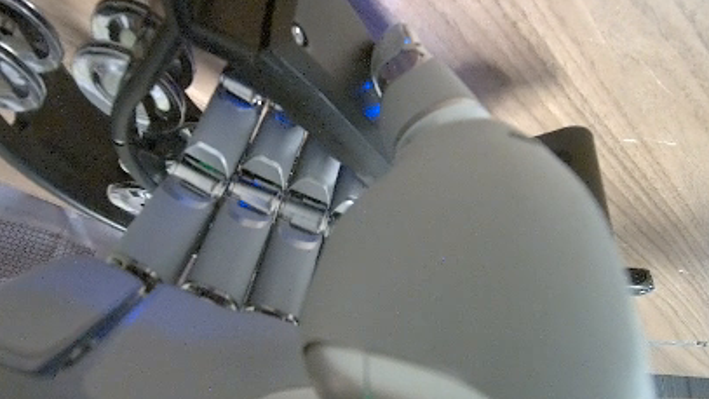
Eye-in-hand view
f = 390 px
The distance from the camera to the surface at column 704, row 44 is 171mm.
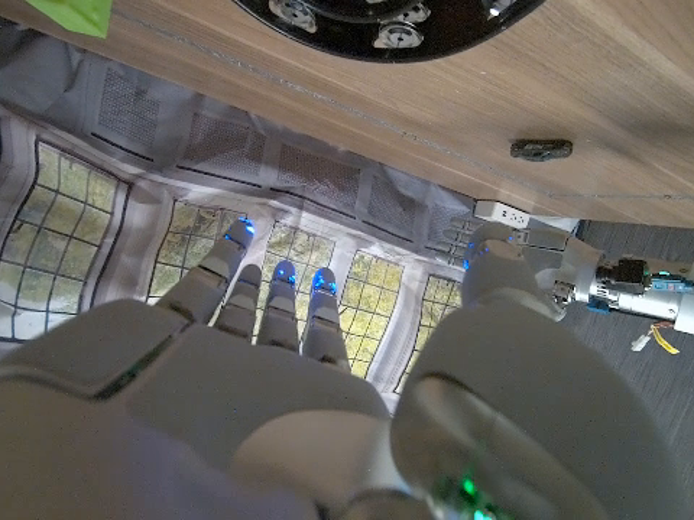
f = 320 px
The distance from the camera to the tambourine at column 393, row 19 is 257mm.
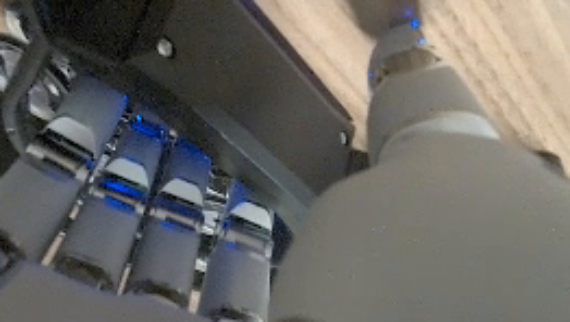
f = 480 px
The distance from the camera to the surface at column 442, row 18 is 140mm.
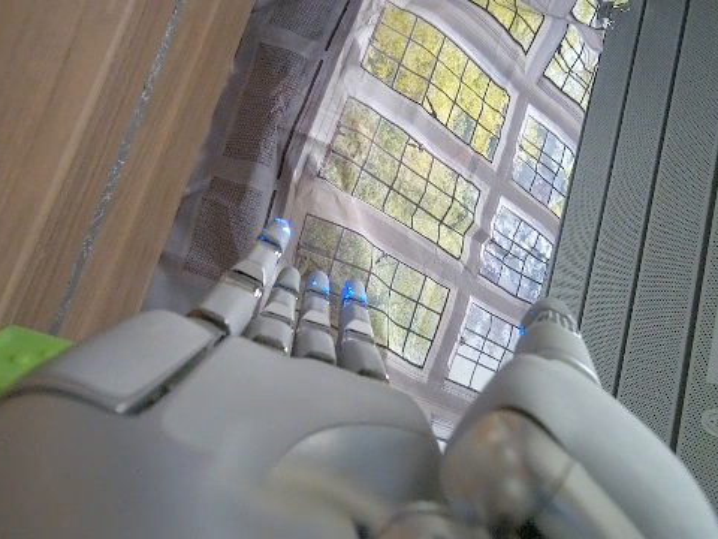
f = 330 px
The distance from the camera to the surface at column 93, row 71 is 252mm.
